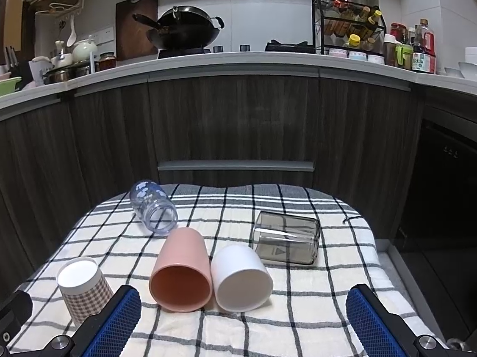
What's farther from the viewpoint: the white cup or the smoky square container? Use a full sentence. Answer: As for the white cup and the smoky square container, the farther away is the smoky square container.
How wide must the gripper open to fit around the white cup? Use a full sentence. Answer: For the white cup, the width is 0.062m.
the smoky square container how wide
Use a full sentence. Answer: The width across the smoky square container works out to 0.093m.
